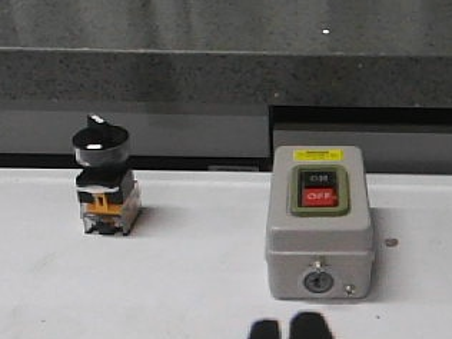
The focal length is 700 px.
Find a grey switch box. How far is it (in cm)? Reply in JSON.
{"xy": [319, 219], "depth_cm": 38.0}
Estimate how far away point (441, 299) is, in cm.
39.6
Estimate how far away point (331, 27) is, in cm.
53.1
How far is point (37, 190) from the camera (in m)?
0.509
